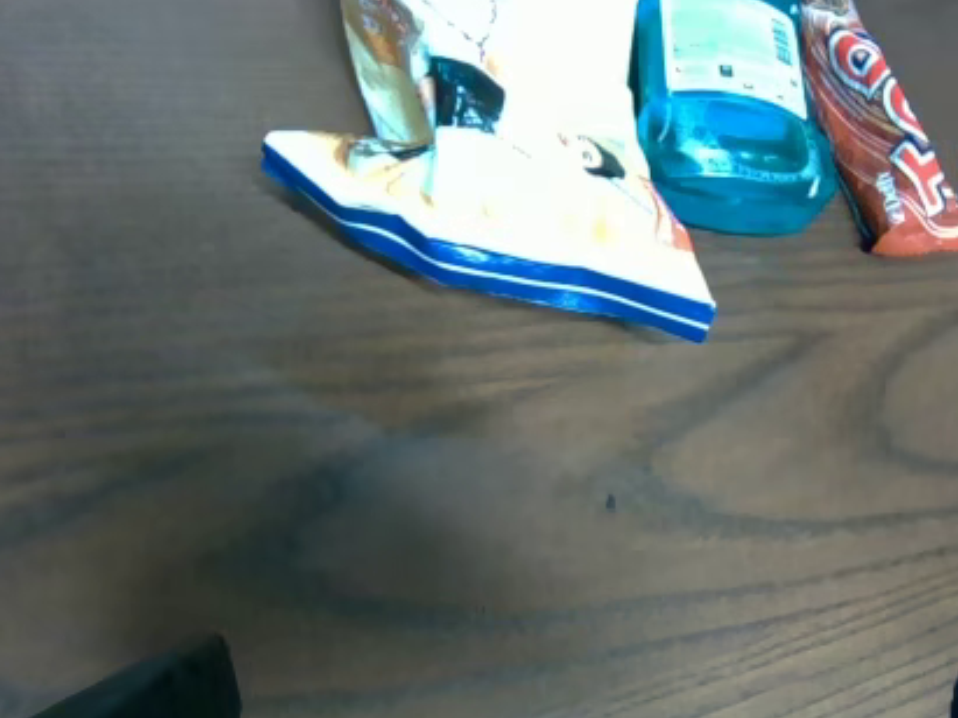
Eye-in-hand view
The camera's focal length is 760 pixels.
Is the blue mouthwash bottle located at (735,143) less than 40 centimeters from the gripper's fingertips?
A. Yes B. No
A
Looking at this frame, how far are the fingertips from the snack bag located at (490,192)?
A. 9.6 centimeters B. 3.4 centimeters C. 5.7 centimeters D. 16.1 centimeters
D
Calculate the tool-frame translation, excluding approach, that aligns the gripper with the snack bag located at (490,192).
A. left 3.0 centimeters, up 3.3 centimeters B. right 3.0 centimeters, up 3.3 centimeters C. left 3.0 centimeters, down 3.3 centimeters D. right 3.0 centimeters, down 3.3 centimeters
A
